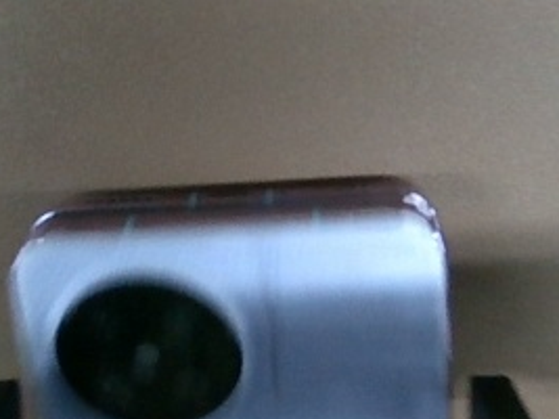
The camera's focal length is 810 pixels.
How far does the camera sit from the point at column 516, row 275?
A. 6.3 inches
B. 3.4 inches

A

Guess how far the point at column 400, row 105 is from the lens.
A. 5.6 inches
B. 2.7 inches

A

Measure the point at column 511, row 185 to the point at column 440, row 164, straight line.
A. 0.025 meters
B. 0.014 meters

B

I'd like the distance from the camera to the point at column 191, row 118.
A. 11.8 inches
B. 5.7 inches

B

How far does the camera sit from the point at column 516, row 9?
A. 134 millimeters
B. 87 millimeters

A

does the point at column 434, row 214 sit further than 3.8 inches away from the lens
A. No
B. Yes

B

